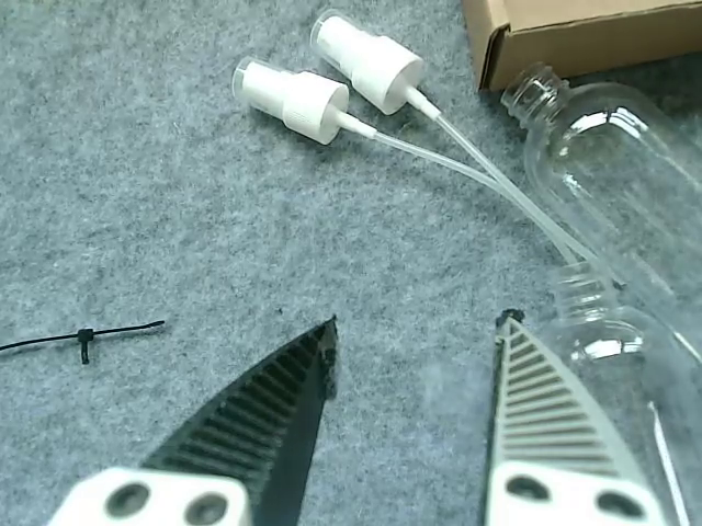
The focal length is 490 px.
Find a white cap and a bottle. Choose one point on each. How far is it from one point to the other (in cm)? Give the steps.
White cap: at (308, 101), depth ≈ 17.9 cm
Bottle: at (612, 169), depth ≈ 17.7 cm
Gap across the image ≈ 11.1 cm
Depth gap = 17.9 - 17.7 = 0.2 cm
Distance = √(gap across the image² + depth gap²) = √(11.1² + 0.2²) = 11.1 cm
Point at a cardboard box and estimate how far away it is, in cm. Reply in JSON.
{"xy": [578, 37], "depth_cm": 15.3}
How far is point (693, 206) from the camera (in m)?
0.172
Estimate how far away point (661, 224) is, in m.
0.173
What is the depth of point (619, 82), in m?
0.180
